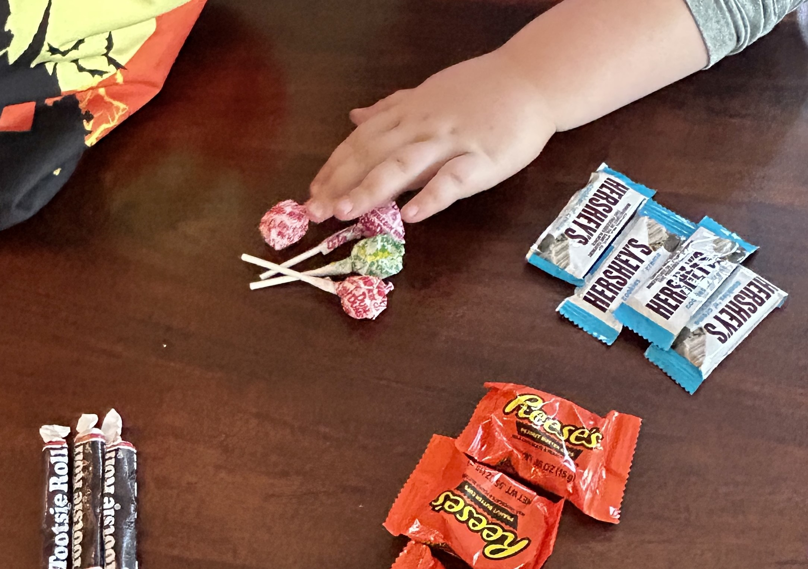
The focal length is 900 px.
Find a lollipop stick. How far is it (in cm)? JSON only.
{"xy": [321, 247], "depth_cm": 48.7}
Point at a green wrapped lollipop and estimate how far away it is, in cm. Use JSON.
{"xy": [359, 262], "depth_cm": 47.3}
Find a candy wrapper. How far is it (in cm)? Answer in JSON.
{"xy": [554, 446], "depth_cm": 43.5}
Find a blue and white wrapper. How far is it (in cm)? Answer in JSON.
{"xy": [684, 283], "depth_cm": 46.2}
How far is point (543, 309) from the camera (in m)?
0.46
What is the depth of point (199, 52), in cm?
55.6
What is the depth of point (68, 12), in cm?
48.9
